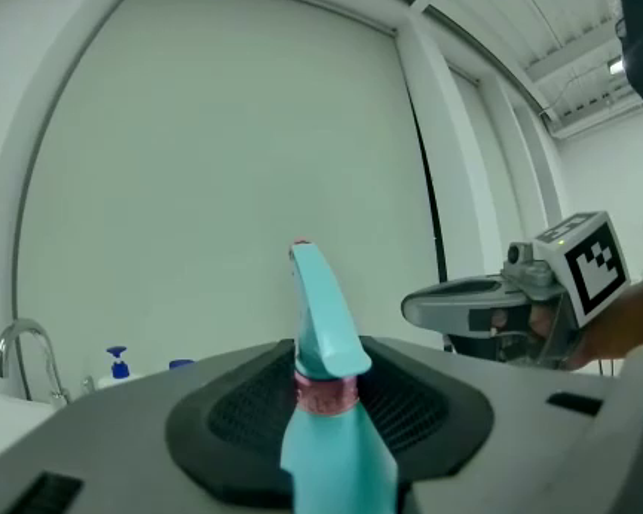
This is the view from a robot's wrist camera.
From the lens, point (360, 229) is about 77.4 centimeters away.
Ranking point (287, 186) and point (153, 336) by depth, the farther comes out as point (287, 186).
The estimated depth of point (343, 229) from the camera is 74.6 centimeters.
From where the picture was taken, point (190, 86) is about 54.7 centimeters away.
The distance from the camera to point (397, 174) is 87.2 centimeters.
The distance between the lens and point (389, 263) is 81.7 centimeters.
